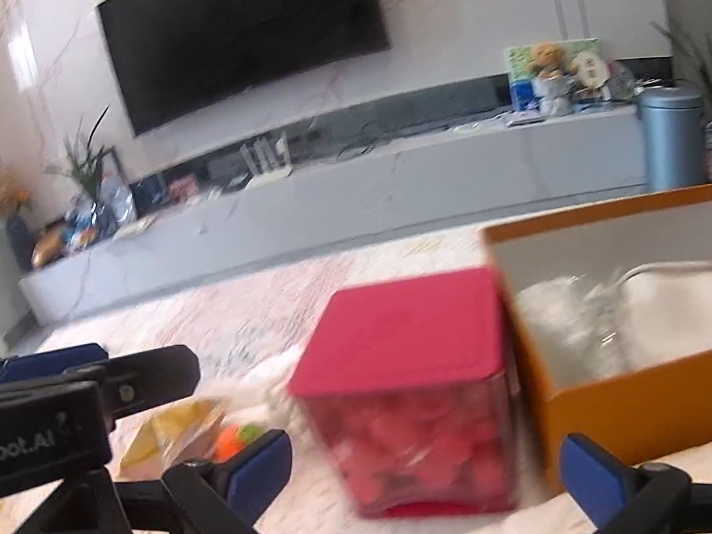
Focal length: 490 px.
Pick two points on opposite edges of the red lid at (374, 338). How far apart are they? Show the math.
True size ≈ 11.6 cm
Edges: (305, 348), (500, 321)
Apparent size = √((500 - 305)² + (348 - 321)²) = 197 px
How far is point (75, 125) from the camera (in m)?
1.75
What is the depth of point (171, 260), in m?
1.89
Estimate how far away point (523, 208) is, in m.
1.76
